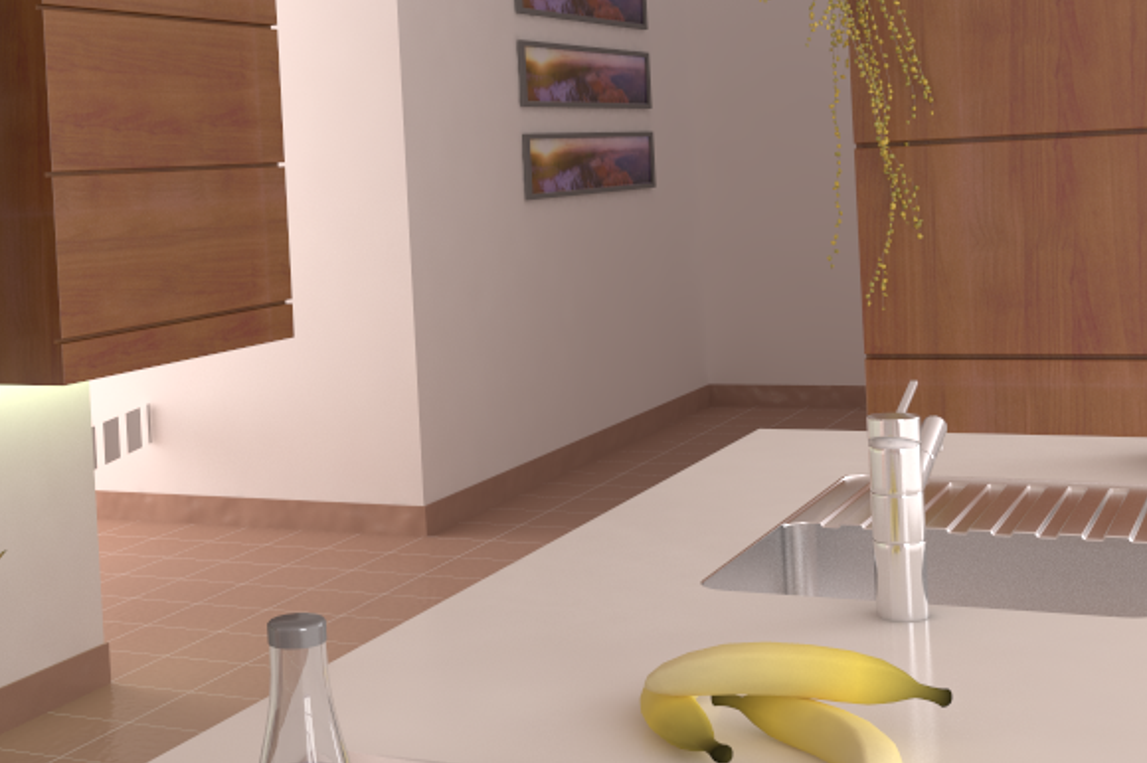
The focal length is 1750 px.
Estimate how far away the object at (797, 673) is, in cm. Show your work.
Edge pixels: (646, 679), (950, 691)
Real size ≈ 20.6 cm
Size in the image = √((950 − 646)² + (691 − 679)²) = 304 px
Depth = focal length × real size / size in the image = 1750 × 20.6 / 304 = 118.6 cm
